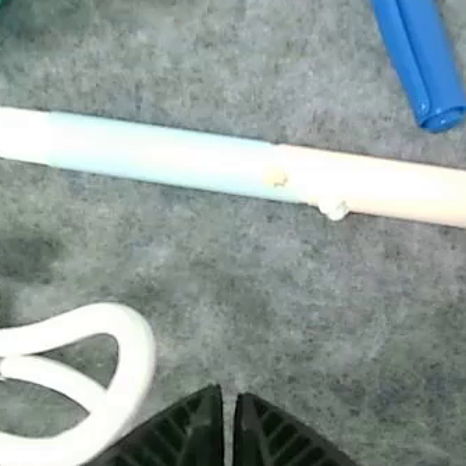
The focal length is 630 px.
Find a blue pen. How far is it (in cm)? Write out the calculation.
Pixel: (416, 38)
Endpoints: (390, 56), (447, 38)
Apparent span = √((447 − 390)² + (56 − 38)²) = 60 px
Real span ≈ 1.3 cm
Depth = focal length × real span / apparent span = 630 × 1.3 / 60 = 13.7 cm
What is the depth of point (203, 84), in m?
0.153
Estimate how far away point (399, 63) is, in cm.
14.5
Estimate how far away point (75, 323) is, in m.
0.142
